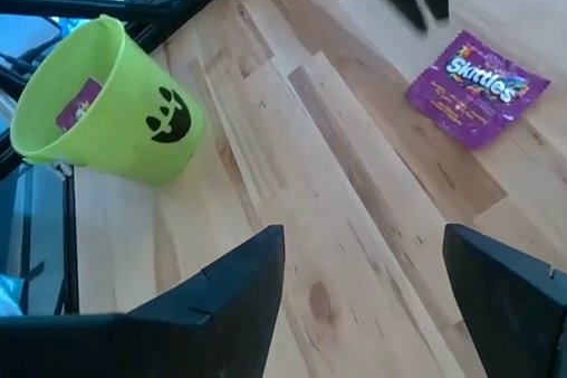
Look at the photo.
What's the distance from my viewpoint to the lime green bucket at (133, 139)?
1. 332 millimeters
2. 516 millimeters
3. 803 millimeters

1

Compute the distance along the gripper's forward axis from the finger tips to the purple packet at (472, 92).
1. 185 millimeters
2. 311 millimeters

1

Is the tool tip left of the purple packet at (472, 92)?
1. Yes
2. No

1

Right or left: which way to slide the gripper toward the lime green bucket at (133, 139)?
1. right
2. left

2

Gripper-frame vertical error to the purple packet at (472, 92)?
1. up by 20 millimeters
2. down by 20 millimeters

1

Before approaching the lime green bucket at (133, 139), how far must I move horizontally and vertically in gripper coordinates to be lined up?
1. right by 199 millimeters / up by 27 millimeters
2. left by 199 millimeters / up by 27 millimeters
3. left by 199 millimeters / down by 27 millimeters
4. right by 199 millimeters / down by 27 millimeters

3

